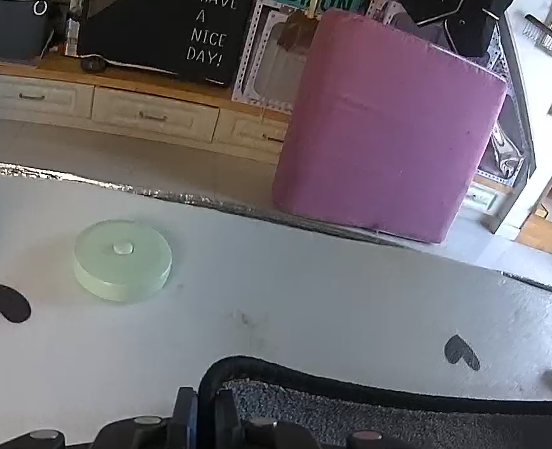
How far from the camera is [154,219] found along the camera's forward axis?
0.272 meters

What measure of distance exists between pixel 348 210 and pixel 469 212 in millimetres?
846

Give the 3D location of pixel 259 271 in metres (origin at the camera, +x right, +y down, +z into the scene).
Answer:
(-0.009, 0.027, 0.266)

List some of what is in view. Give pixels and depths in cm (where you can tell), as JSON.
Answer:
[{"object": "white table", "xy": [271, 283], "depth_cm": 26.1}, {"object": "pale green round lid", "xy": [121, 259], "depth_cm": 22.2}, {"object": "grey towel", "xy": [411, 428]}]

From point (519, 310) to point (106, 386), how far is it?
0.304m

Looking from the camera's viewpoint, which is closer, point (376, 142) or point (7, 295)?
point (7, 295)

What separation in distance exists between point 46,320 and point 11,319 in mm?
17

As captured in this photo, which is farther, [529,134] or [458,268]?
[529,134]

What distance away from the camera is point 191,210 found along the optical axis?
290 mm

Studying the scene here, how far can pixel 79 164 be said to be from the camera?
1.554 metres

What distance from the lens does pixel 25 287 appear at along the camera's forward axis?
0.664ft

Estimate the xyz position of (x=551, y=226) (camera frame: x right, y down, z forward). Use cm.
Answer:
(146.8, -4.0, 221.7)

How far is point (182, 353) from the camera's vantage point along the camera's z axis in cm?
20.4

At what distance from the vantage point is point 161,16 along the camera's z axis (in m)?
1.592

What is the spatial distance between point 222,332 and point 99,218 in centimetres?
9.9

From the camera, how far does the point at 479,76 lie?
153.4 centimetres

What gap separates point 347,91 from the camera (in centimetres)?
149.3
